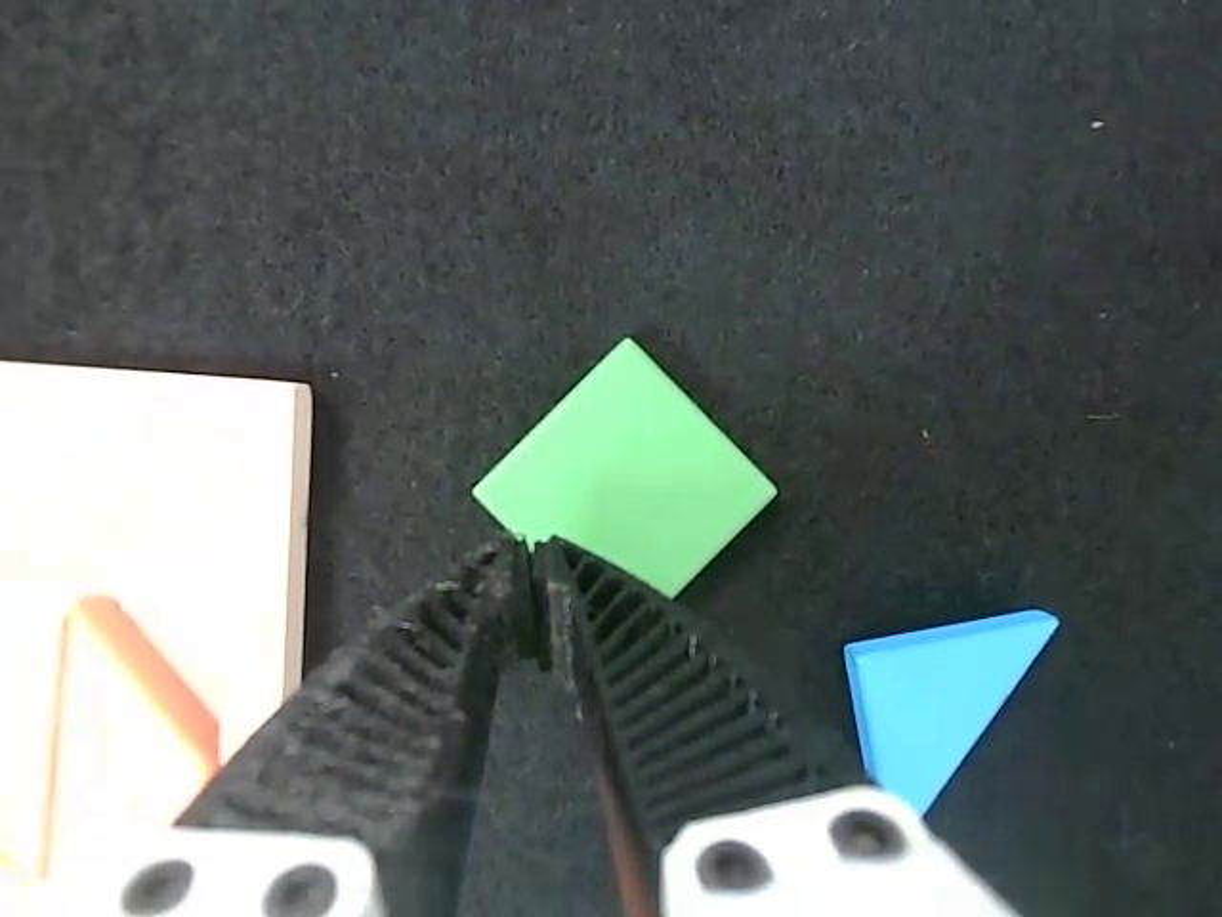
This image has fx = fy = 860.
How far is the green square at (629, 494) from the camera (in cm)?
13.7
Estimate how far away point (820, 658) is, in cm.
14.9
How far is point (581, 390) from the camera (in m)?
0.137
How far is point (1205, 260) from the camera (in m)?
0.148
